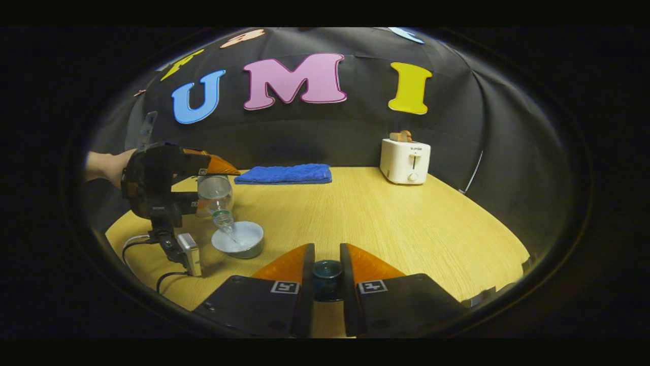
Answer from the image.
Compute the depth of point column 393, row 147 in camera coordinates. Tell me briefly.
The depth is 47.0 centimeters.
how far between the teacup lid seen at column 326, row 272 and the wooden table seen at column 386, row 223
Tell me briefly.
Roughly 24.0 centimeters in a straight line.
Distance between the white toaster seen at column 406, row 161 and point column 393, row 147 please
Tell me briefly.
The distance is about 6.6 centimeters.
